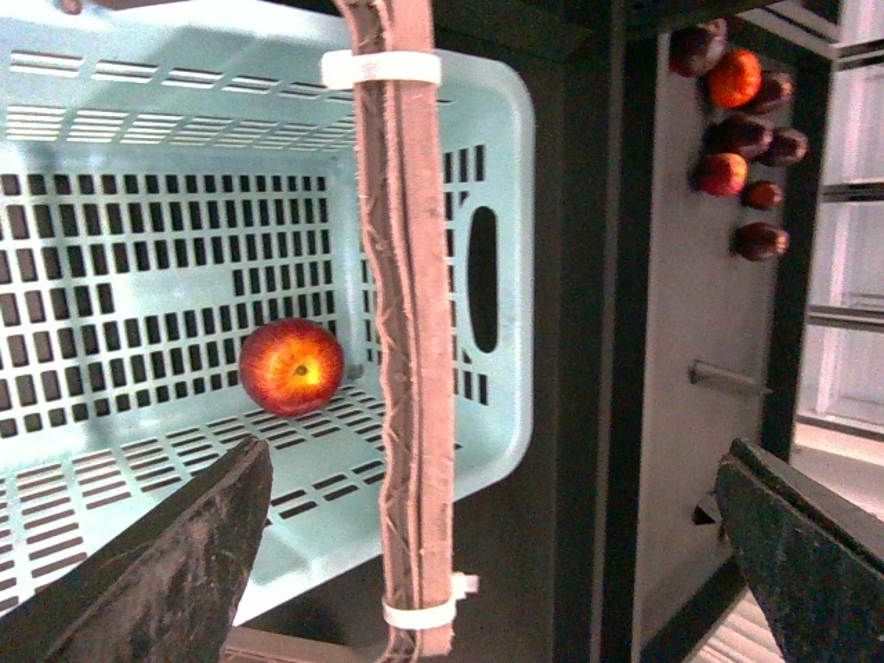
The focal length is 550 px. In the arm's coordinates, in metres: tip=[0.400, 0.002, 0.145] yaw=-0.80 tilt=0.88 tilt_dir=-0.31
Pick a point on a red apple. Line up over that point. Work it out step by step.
Red apple: at (293, 369)
Spot straight below the gripper: (23, 299)
Gap right in the picture ~ 0.151 m
Gap up in the picture ~ -0.055 m
Picture right, in the arm's axes = (cos(yaw), sin(yaw)) = (cos(-0.80), sin(-0.80)) = (0.697, -0.717)
Picture up, in the arm's axes = (-sin(yaw), cos(yaw)) = (0.717, 0.697)
Move = gap right * picture right + gap up * picture up = 0.151 * (0.697, -0.717) + (-0.055) * (0.717, 0.697) = (0.066, -0.147) m
New position = tip + move = (0.400, 0.002) + (0.066, -0.147) = (0.466, -0.145) m
Length of the move = sqrt(0.066**2 + (-0.147)**2) = 0.161 m
Lined up to begin with (within 0.02 m)? 0.161 >= 0.02, so no
